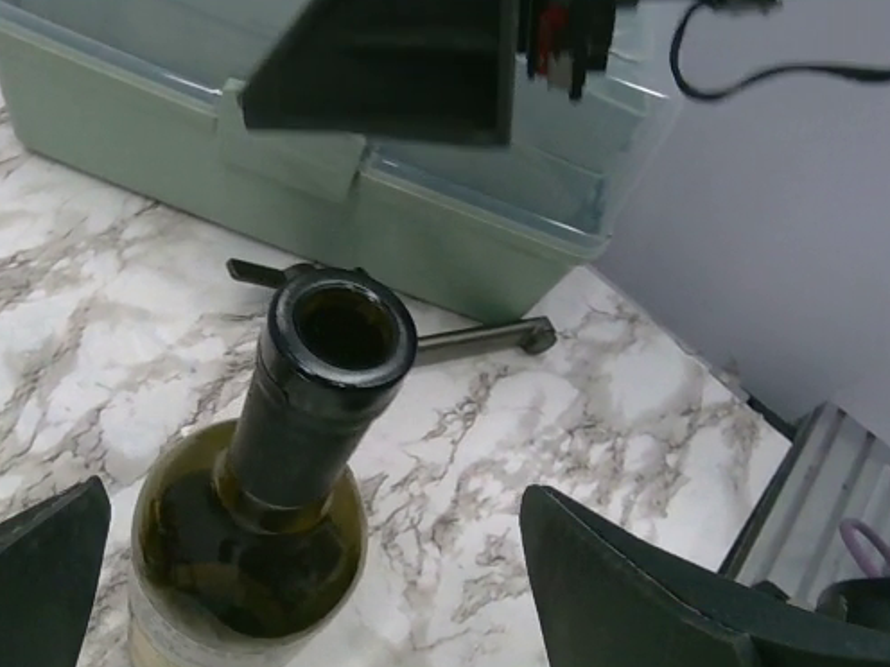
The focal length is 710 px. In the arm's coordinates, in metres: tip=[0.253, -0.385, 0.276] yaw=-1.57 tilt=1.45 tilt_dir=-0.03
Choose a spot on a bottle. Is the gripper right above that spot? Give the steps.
Bottle: at (250, 529)
Going straight down, the gripper lands at: (264, 591)
Error right in the image: about -0.007 m
Error up in the image: about 0.011 m
Image right, in the arm's axes = (cos(yaw), sin(yaw)) = (cos(-1.57), sin(-1.57)) = (0.001, -1.000)
Image up, in the arm's axes = (-sin(yaw), cos(yaw)) = (1.000, 0.001)
Move = error right * image right + error up * image up = -0.007 * (0.001, -1.000) + 0.011 * (1.000, 0.001) = (0.011, 0.007) m
Goal = tip + move = (0.253, -0.385) + (0.011, 0.007) = (0.264, -0.378) m
Distance to move = sqrt(0.011^2 + 0.007^2) = 0.013 m
Lined up (within 0.02 m)? 0.013 < 0.02, so yes
